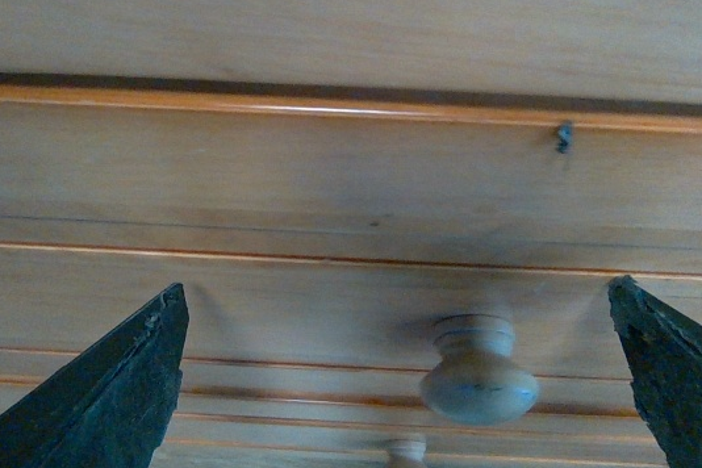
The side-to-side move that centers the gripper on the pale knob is 0.019 meters to the right.
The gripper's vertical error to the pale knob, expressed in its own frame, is 0.017 meters down.
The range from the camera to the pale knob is 0.106 meters.
